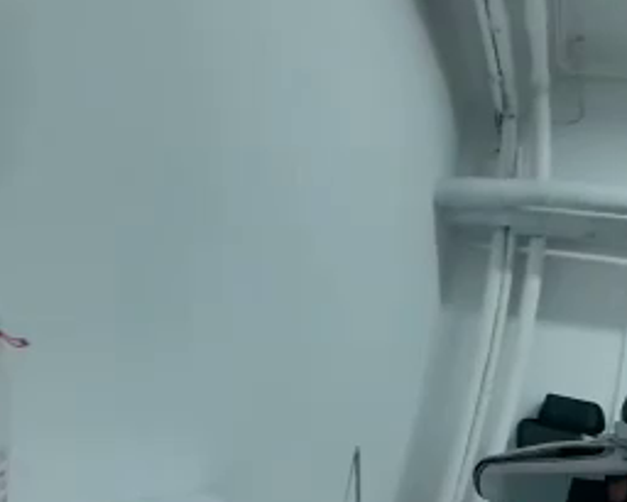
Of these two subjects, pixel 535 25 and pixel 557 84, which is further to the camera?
pixel 557 84

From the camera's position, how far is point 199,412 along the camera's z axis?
665 mm

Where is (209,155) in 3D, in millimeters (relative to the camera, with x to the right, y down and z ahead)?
(-193, -184, 695)

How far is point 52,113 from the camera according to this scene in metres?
0.449

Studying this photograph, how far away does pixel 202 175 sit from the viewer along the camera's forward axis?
0.679 m

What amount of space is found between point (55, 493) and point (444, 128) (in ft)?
7.289

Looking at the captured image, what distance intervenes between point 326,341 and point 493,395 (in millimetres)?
1166

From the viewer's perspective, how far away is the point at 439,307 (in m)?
2.118

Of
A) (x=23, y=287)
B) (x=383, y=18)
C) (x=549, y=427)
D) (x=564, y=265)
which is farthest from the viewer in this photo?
(x=564, y=265)

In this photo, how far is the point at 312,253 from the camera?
99.2 cm

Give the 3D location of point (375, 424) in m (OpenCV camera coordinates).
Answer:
(0.270, 0.729, 1.429)

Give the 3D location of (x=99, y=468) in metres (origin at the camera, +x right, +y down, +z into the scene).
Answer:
(-0.355, 0.338, 0.478)

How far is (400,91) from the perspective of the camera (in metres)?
1.468

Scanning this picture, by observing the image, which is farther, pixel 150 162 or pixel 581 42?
pixel 581 42

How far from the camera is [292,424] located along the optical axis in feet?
3.056

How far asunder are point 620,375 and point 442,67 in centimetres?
192.2

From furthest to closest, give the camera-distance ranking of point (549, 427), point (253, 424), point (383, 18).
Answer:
point (549, 427)
point (383, 18)
point (253, 424)

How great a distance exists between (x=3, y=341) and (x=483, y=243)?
7.515 ft

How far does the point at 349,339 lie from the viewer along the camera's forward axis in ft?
3.882

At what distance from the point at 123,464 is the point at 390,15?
5.489 feet

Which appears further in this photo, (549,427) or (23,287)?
(549,427)

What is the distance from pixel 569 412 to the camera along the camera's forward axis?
1.524 meters

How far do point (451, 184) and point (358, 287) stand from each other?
98.6 cm
